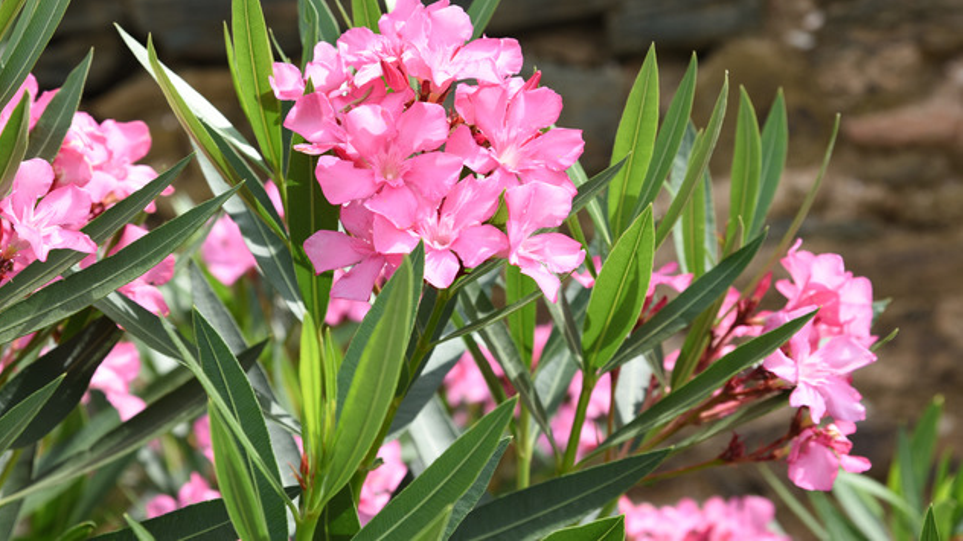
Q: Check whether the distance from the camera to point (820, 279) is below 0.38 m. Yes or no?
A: No
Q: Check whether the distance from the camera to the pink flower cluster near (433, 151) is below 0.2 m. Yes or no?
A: No
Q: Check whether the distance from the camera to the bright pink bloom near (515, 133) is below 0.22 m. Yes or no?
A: No
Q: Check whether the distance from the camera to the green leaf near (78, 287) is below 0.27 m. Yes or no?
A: No
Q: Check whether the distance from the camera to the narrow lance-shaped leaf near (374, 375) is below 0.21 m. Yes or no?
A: No
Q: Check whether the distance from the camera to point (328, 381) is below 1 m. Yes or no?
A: Yes
